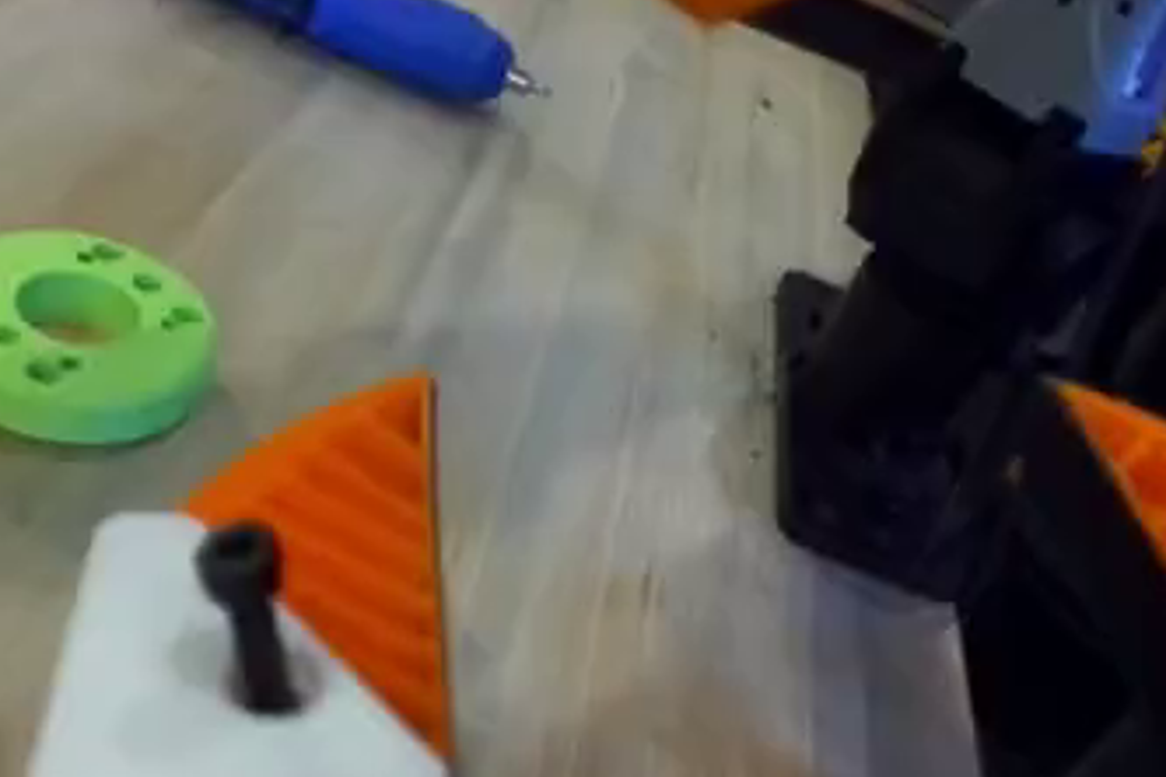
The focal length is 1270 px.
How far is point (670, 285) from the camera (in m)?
0.581
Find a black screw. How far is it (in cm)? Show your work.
Pixel: (250, 610)
Edges: (231, 523), (261, 713)
Size in the image = √((261 − 231)² + (713 − 523)²) = 192 px
Actual size ≈ 2.2 cm
Distance = focal length × actual size / size in the image = 1270 × 2.2 / 192 = 14.6 cm
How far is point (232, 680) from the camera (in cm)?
15.0
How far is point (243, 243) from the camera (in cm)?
49.2
